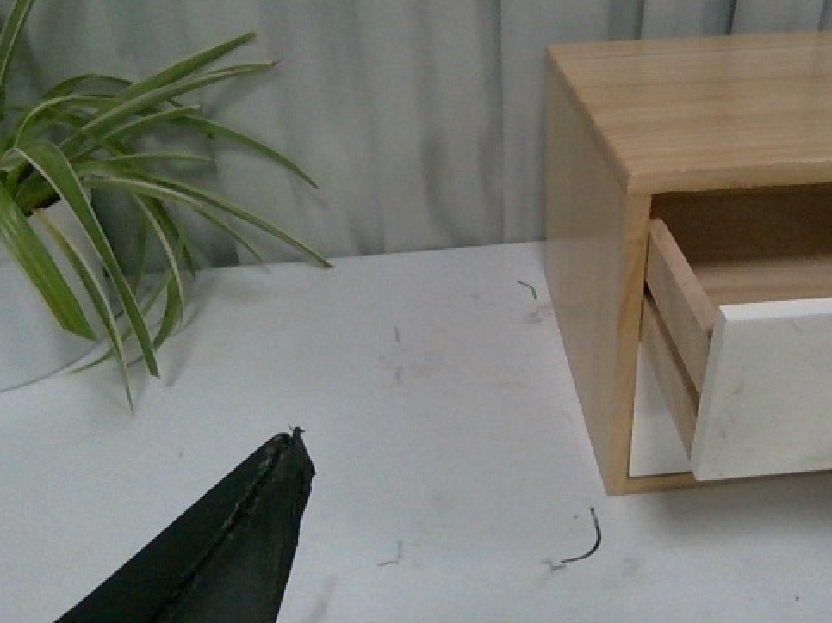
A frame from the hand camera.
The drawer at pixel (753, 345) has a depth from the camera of 9.2 inches.
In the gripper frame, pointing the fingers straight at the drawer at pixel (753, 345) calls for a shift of 3.0 inches right and 2.7 inches down.
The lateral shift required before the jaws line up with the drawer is 3.0 inches right.
